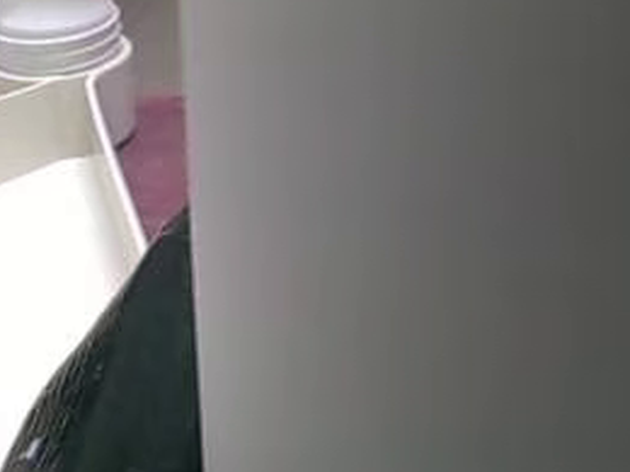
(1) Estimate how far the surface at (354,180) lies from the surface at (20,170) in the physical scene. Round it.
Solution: around 13 in
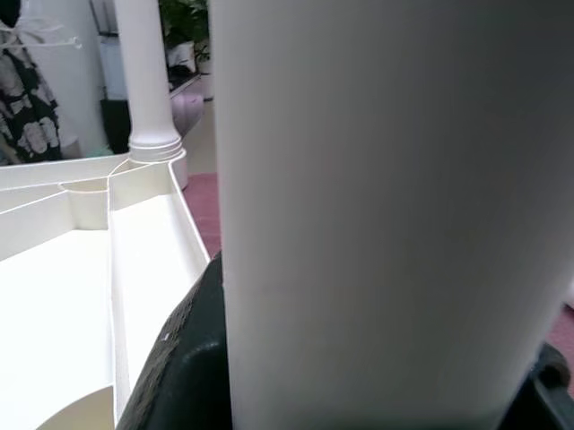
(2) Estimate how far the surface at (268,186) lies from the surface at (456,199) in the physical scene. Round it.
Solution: around 1 in
